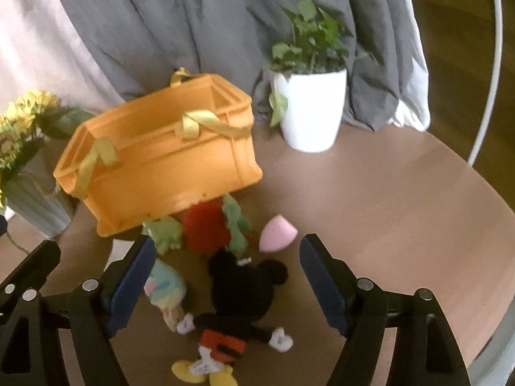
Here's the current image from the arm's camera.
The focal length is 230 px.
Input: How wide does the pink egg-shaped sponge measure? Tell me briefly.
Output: Close to 5 cm.
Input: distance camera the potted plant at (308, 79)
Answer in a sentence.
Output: That's 31 cm.
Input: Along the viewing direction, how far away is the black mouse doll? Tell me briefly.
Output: Maybe 20 cm.
